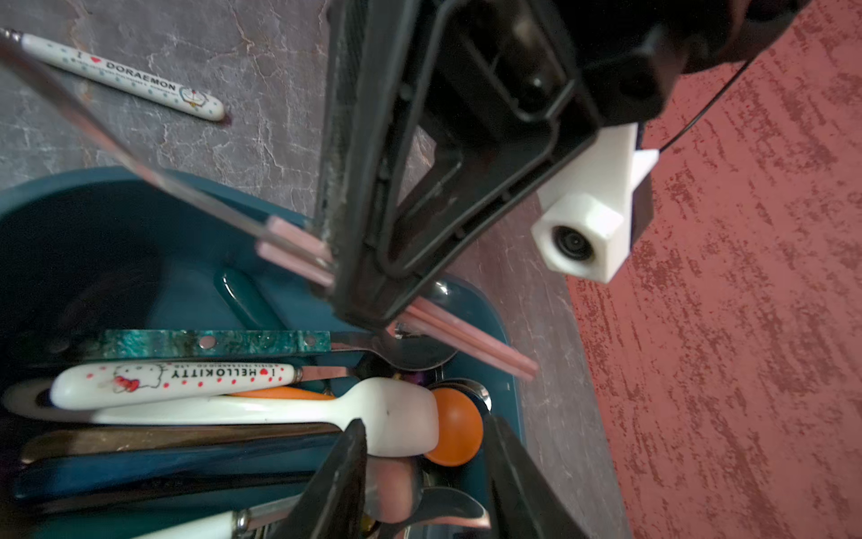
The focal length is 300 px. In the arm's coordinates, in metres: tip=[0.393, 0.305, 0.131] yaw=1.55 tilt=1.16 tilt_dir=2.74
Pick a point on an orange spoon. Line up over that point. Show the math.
Orange spoon: at (462, 431)
Going straight down, the gripper lands at: (315, 445)
Error right in the image ≈ 0.082 m
Error up in the image ≈ 0.009 m
Image right, in the arm's axes = (cos(yaw), sin(yaw)) = (cos(1.55), sin(1.55)) = (0.021, 1.000)
Image up, in the arm's axes = (-sin(yaw), cos(yaw)) = (-1.000, 0.021)
Move = error right × image right + error up × image up = 0.082 × (0.021, 1.000) + 0.009 × (-1.000, 0.021) = (-0.007, 0.082) m
New position = tip + move = (0.393, 0.305) + (-0.007, 0.082) = (0.386, 0.387) m
Distance to move = √((-0.007)² + 0.082²) = 0.082 m
Already lined up (within 0.02 m)? 0.082 ≥ 0.02, so no
